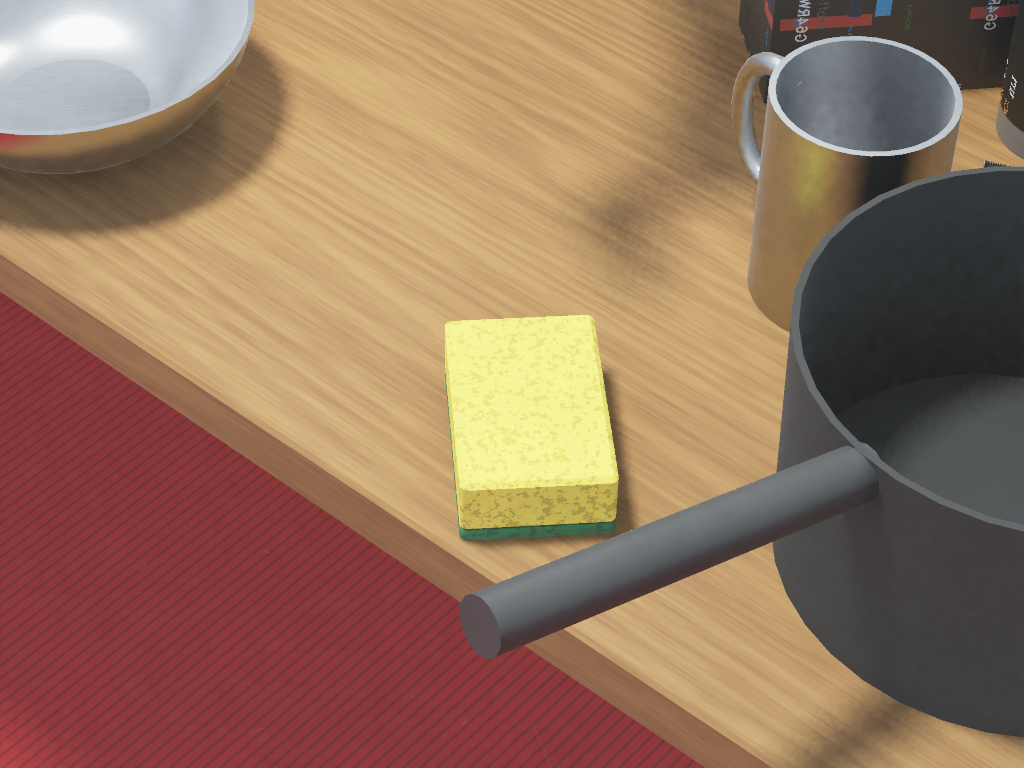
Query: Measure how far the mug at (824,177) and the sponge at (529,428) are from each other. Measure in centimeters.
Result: 16.1 centimetres.
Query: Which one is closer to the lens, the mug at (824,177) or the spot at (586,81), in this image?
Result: The mug at (824,177).
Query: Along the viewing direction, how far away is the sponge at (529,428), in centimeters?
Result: 98.3 centimetres.
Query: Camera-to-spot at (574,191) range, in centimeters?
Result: 113.8 centimetres.
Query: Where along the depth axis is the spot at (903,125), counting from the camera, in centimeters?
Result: 106.8 centimetres.
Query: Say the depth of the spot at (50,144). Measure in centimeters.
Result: 107.5 centimetres.
